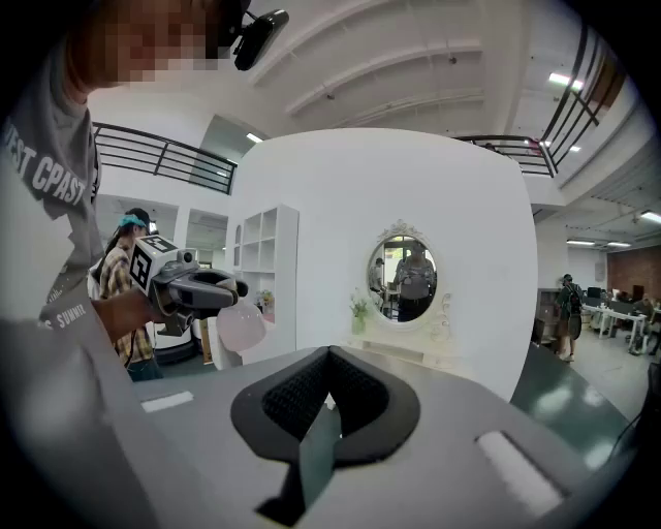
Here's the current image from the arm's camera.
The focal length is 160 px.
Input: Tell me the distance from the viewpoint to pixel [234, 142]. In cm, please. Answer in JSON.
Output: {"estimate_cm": 307.8}
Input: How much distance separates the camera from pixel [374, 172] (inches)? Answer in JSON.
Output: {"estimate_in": 43.4}
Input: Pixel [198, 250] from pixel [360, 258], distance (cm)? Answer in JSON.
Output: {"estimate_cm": 474.9}
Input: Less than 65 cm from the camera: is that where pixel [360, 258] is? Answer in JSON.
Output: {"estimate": false}
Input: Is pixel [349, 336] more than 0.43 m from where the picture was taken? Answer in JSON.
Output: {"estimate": true}
